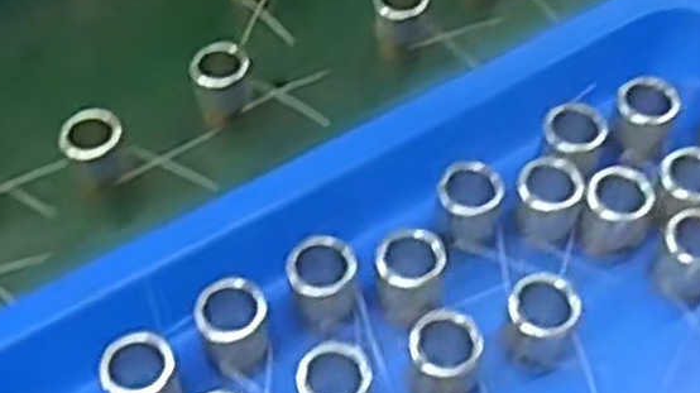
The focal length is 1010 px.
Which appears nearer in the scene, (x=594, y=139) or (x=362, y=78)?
(x=594, y=139)

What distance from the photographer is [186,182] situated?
1.322ft

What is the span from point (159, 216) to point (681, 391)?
0.200 metres

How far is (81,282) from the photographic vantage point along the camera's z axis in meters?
0.350

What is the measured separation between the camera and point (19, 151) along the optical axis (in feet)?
1.334

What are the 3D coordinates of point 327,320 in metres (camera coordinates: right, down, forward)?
(-0.008, 0.043, 0.351)

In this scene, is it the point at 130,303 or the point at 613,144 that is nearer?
the point at 130,303

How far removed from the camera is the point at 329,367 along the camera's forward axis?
0.322 m

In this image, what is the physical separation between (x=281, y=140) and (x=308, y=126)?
0.043 ft

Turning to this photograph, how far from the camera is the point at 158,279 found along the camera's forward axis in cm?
34.1

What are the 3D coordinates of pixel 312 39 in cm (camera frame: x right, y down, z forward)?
(-1.7, -7.2, 45.8)

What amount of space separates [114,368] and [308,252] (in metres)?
0.073

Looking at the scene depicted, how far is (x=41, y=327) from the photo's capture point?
329mm

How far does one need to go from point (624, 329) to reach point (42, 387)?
7.79 inches

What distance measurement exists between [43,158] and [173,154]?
52 mm

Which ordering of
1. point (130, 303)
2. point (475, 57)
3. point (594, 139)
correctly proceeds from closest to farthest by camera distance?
1. point (130, 303)
2. point (594, 139)
3. point (475, 57)

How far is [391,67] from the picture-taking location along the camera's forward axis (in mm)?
448

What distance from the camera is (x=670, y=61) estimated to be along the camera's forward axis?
0.405 m

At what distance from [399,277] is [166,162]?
11.8 centimetres

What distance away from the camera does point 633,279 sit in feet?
1.201

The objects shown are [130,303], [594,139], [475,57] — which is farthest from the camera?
[475,57]

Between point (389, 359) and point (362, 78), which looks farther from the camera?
point (362, 78)

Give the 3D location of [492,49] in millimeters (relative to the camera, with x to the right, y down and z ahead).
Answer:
(63, -65, 446)
